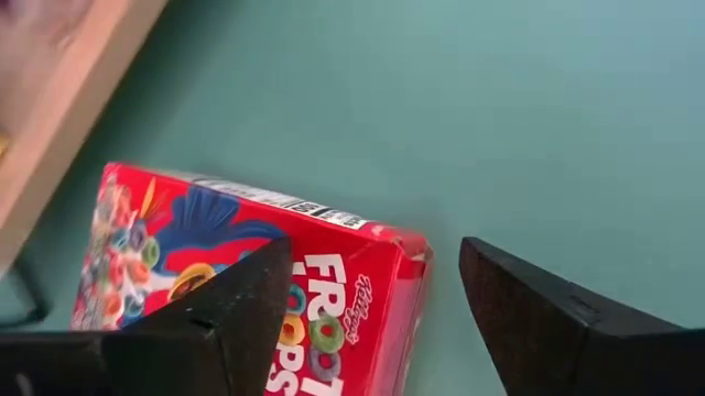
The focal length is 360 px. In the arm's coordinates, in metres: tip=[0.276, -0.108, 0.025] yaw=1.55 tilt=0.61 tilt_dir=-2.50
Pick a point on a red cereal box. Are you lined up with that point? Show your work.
Red cereal box: at (182, 221)
Spot straight below the gripper: (384, 256)
Gap right in the picture: about -0.073 m
Gap up in the picture: about 0.011 m
Picture right, in the arm's axes = (cos(yaw), sin(yaw)) = (cos(1.55), sin(1.55)) = (0.021, 1.000)
Picture up, in the arm's axes = (-sin(yaw), cos(yaw)) = (-1.000, 0.021)
Move = gap right * picture right + gap up * picture up = -0.073 * (0.021, 1.000) + 0.011 * (-1.000, 0.021) = (-0.013, -0.073) m
Goal = tip + move = (0.276, -0.108) + (-0.013, -0.073) = (0.263, -0.181) m
Distance to move = sqrt((-0.013)^2 + (-0.073)^2) = 0.074 m
Lined up (within 0.02 m)? 0.074 >= 0.02, so no
